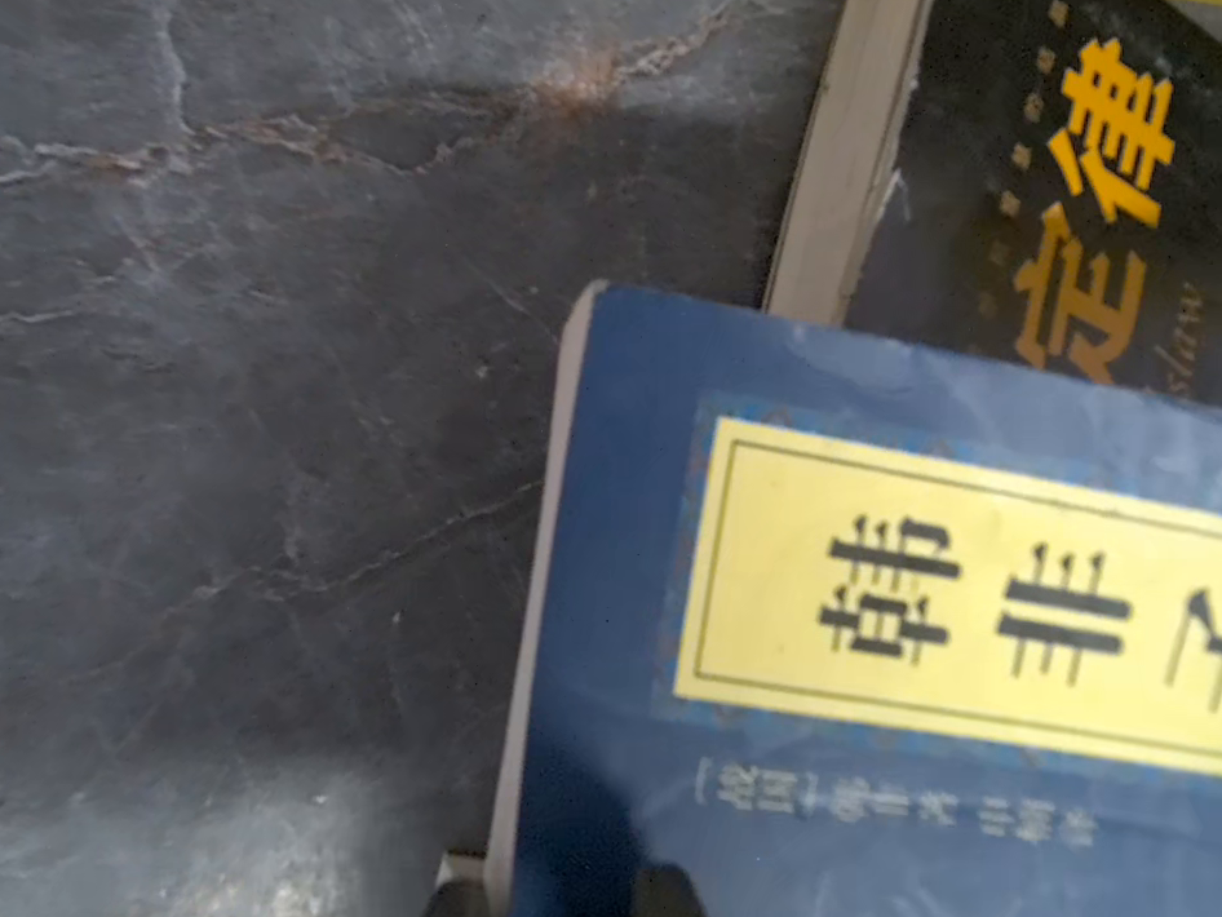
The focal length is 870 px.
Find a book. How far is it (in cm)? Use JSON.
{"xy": [1192, 765], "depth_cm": 10.5}
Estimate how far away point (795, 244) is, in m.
0.147
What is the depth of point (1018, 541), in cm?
10.0
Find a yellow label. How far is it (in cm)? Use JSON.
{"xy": [908, 593], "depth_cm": 9.9}
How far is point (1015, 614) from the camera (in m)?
0.101
